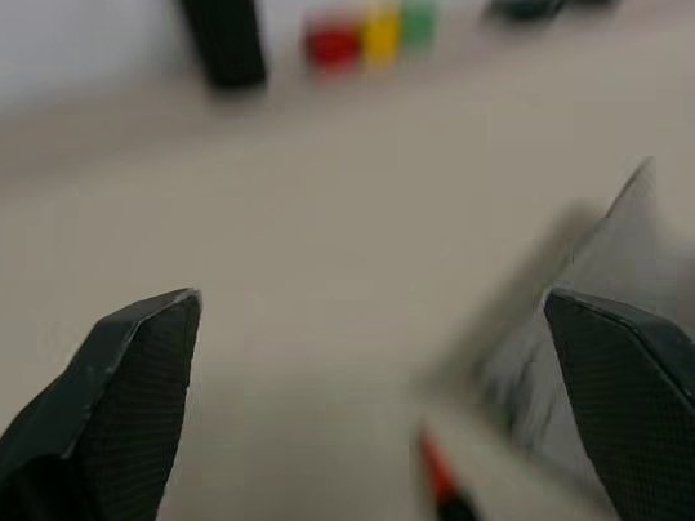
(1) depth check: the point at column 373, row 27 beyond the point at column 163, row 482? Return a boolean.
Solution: True
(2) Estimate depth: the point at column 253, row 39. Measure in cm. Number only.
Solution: 45.2
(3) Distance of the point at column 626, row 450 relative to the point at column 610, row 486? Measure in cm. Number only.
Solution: 0.9
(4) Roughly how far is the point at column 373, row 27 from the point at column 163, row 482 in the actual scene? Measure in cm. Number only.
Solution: 49.0
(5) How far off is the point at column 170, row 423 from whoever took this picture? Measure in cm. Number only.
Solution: 8.2
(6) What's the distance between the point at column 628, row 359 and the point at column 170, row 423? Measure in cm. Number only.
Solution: 7.1
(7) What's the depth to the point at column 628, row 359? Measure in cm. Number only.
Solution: 7.6
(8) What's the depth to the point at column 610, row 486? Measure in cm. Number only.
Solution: 8.1
